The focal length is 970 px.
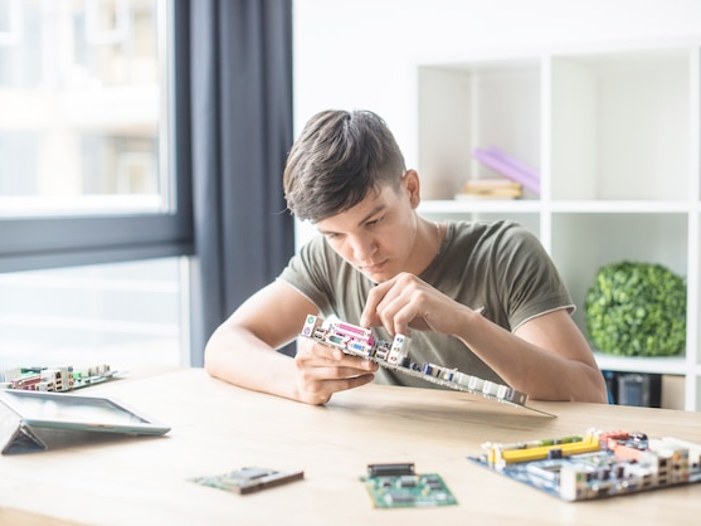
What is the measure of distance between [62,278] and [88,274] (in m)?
0.12

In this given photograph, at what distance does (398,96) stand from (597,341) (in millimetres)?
1123

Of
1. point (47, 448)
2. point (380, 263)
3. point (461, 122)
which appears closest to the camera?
point (47, 448)

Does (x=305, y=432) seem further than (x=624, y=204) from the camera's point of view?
No

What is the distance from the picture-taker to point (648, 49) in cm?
244

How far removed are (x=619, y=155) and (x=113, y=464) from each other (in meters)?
2.03

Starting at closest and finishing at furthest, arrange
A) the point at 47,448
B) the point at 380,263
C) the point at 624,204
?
the point at 47,448
the point at 380,263
the point at 624,204

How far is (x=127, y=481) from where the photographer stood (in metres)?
1.14

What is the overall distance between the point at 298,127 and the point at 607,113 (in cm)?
109

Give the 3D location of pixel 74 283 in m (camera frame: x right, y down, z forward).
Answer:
(-0.85, 0.06, 2.98)

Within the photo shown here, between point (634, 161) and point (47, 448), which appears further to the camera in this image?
point (634, 161)

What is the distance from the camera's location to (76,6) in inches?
115

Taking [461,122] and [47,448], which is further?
[461,122]

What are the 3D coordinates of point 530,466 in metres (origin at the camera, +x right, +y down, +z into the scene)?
(0.21, 0.23, 1.11)

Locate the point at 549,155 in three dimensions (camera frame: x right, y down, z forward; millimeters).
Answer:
(533, -288, 2592)

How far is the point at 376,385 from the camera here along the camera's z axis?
171 centimetres

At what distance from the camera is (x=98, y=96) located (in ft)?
9.89

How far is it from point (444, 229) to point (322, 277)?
0.27 m

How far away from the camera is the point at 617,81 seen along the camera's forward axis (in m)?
2.81

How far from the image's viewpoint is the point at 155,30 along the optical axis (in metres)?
3.20

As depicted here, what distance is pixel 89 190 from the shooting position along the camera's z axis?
9.88 feet

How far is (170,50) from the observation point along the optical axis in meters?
3.20

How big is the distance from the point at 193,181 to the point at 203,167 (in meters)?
0.12
